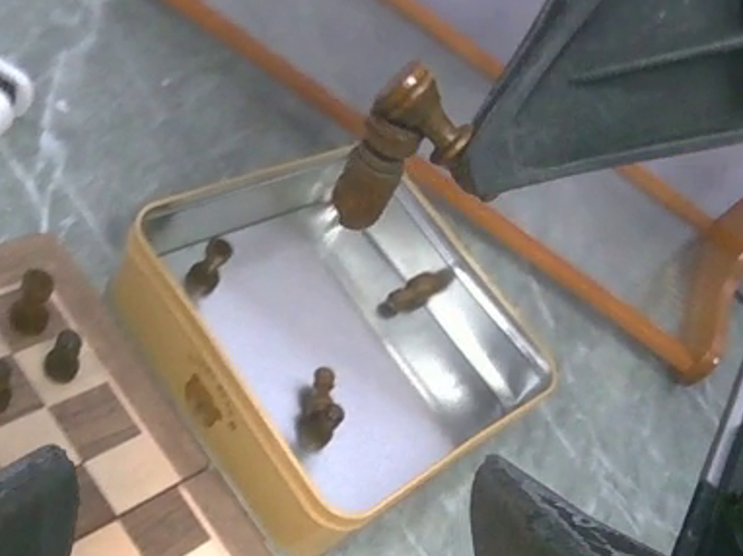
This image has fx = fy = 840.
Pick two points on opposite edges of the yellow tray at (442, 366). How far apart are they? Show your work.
Physical size ≈ 19.5 cm
Opposite edges: (222, 183), (431, 476)
Size in pixels = √((431 - 222)² + (476 - 183)²) = 360 px
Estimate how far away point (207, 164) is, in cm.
51.8
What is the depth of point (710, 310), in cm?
60.4
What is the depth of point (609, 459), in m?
0.53
